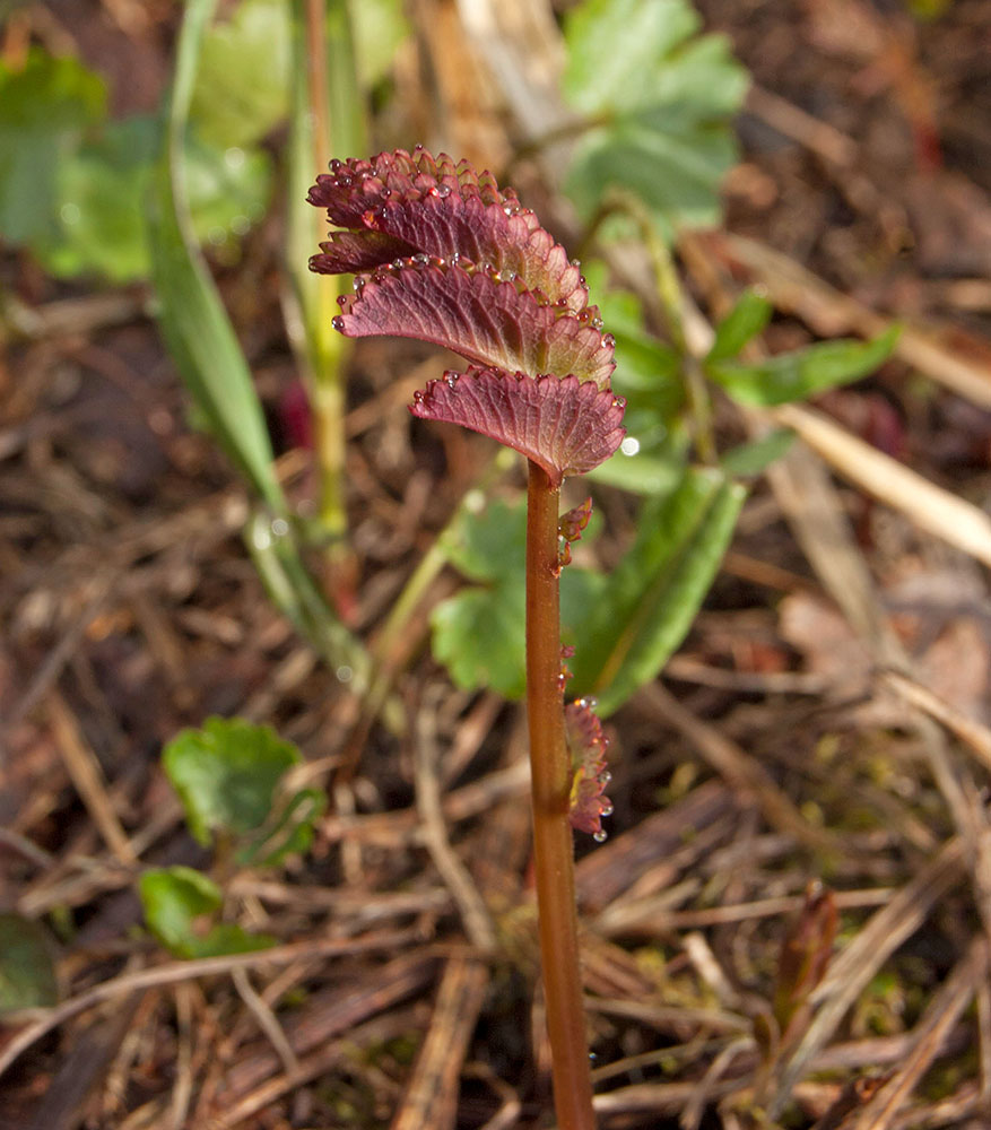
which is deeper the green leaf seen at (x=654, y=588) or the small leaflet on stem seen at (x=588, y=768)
Between the green leaf seen at (x=654, y=588) and the small leaflet on stem seen at (x=588, y=768), the greater distance from the camera belongs to the green leaf.
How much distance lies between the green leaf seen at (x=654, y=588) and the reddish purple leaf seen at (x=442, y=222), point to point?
The estimated distance from the reddish purple leaf seen at (x=442, y=222) to the green leaf seen at (x=654, y=588) is 0.065 m.
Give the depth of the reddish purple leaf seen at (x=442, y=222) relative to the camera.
The reddish purple leaf seen at (x=442, y=222) has a depth from the camera of 0.122 m.
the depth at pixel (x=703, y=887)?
Pixel (x=703, y=887) sits 0.190 m from the camera.
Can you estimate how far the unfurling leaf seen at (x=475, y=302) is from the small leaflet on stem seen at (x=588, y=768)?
The direct distance between the small leaflet on stem seen at (x=588, y=768) and the unfurling leaf seen at (x=475, y=302) works out to 0.040 m.
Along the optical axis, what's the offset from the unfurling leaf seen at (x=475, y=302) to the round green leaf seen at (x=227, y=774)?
The distance from the camera to the round green leaf seen at (x=227, y=774) exceeds that to the unfurling leaf seen at (x=475, y=302) by 0.056 m.
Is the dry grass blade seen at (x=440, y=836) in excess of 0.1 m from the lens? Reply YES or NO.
YES
